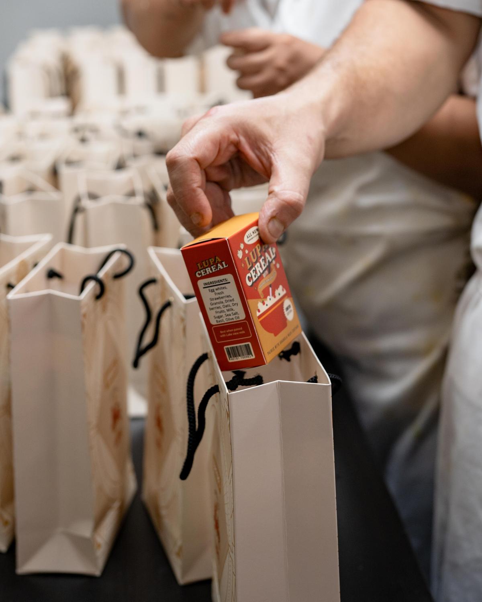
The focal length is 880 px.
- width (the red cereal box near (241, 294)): 6 cm
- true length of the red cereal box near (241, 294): 9 cm
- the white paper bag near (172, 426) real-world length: 26 cm
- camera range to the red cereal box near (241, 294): 55 cm
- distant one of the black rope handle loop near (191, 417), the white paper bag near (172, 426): the white paper bag
